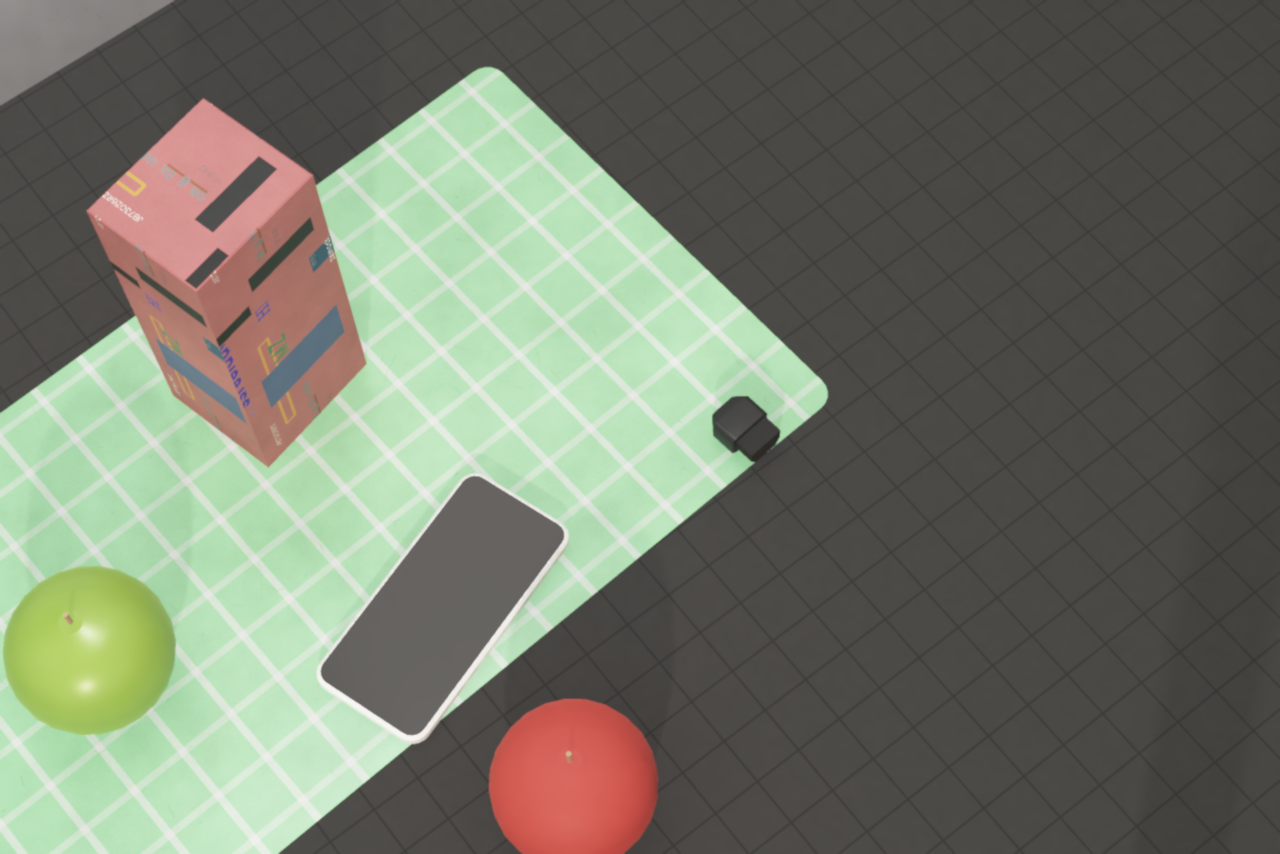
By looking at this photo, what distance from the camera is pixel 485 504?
117.6 centimetres

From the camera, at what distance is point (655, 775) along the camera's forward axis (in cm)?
107.1

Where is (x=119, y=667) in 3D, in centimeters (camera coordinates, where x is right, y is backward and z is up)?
(-25.2, -107.9, -11.6)

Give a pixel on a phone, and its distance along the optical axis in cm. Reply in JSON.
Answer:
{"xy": [443, 608], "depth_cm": 115.1}

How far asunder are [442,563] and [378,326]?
15.2 cm

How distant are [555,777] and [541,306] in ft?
0.993

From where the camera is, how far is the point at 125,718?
1.097 meters

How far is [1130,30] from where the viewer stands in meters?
1.310

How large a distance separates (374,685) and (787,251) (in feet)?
1.106

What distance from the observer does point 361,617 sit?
3.773 feet

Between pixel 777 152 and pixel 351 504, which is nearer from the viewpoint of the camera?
pixel 351 504

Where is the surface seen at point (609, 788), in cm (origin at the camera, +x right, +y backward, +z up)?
(-1.4, -104.3, -16.9)

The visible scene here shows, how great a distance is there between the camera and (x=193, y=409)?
1210 mm

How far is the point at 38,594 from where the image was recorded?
1092mm

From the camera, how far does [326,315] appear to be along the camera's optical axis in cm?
114.8

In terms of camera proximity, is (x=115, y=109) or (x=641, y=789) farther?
(x=115, y=109)

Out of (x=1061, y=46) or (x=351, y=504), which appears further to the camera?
(x=1061, y=46)

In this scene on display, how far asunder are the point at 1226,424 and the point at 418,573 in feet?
1.439
